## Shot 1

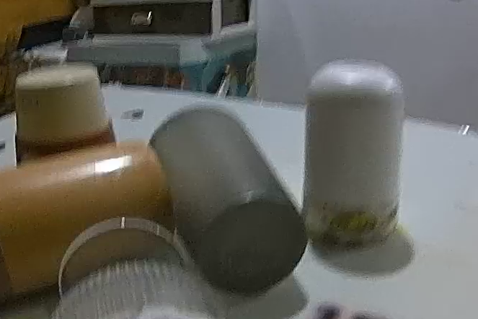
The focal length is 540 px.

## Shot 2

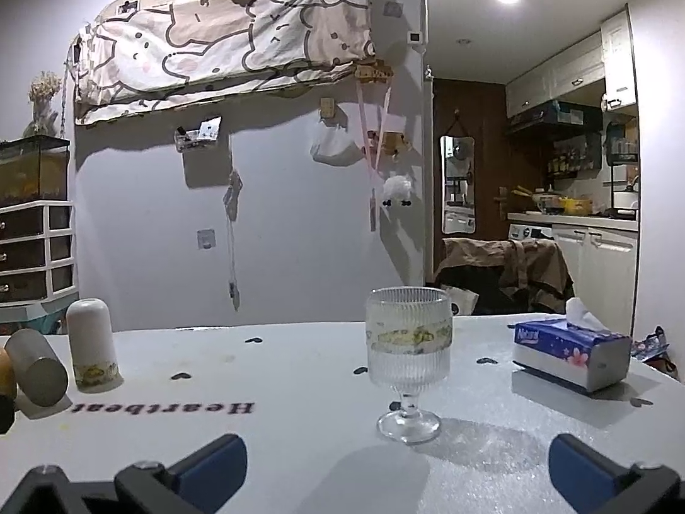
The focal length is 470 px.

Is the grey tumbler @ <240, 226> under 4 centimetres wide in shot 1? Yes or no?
No.
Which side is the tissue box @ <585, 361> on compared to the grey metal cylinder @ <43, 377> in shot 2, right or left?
Right.
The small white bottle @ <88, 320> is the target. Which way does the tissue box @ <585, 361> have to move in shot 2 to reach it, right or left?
Left.
